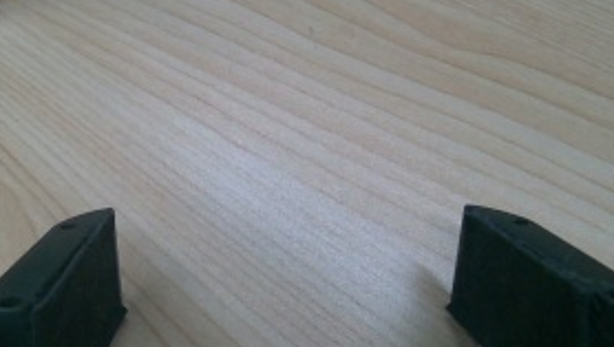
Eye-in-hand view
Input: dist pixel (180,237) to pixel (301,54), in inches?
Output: ~2.7 inches.
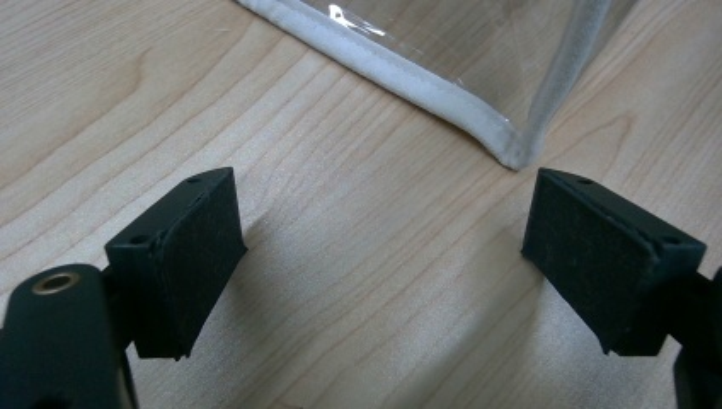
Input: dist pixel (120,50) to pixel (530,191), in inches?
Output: ~5.8 inches.
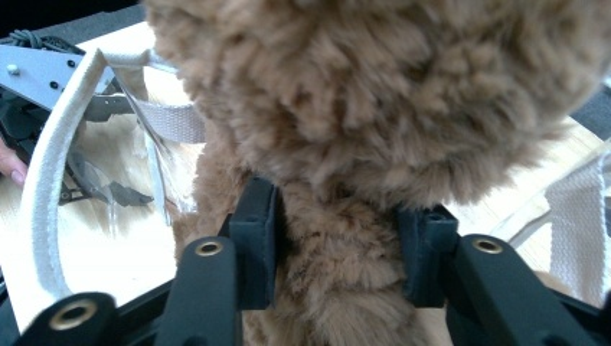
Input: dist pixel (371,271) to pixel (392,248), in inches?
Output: ~0.3 inches.
